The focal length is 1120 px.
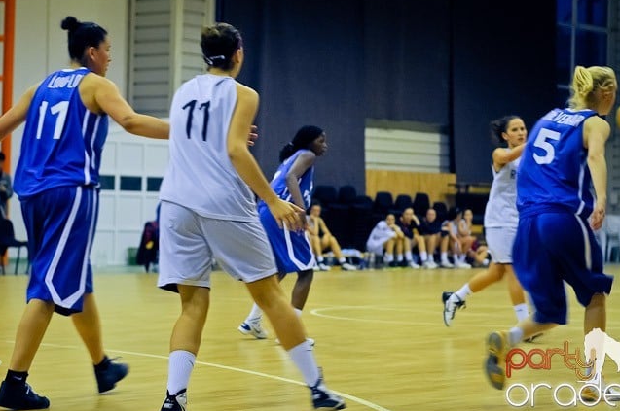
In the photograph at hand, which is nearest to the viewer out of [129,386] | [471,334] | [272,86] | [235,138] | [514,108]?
[235,138]

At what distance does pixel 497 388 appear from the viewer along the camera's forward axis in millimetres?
5339

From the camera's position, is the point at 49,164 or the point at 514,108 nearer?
the point at 49,164

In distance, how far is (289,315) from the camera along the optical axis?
491 cm

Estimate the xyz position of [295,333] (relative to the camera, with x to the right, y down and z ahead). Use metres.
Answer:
(-0.06, 0.56, 4.92)

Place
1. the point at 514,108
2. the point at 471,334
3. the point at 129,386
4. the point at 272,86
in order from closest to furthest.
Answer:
the point at 129,386
the point at 471,334
the point at 272,86
the point at 514,108

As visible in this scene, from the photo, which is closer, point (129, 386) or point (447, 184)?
point (129, 386)

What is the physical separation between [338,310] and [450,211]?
1141 centimetres

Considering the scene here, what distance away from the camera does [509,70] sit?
2585cm

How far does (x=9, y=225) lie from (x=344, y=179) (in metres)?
7.86

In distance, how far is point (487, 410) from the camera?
5.14m

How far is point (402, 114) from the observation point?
2383 cm

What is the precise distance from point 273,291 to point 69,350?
3.06m

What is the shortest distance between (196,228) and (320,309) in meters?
6.55

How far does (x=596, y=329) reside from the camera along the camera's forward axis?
5378 mm

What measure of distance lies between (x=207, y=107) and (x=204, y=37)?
0.32m

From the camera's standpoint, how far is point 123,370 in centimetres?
556

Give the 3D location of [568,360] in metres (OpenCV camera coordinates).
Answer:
(1.58, 0.95, 6.83)

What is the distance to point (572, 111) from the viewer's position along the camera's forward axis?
551 cm

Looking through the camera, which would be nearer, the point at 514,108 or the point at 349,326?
the point at 349,326

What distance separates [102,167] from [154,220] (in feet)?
4.11

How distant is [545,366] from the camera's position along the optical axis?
253 inches

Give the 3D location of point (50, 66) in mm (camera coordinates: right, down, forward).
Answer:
(-4469, -2394, 19352)
